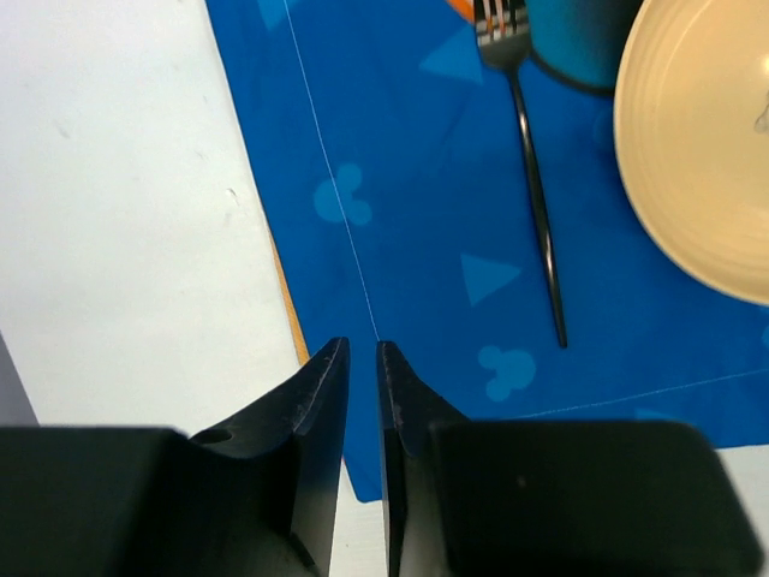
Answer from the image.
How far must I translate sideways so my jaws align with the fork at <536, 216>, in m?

right by 0.091 m

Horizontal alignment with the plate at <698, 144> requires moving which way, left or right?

right

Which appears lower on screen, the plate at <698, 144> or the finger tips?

the finger tips

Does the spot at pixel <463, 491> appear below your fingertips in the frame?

yes

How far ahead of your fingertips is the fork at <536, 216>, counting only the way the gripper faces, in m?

0.115 m

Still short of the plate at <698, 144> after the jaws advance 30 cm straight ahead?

no

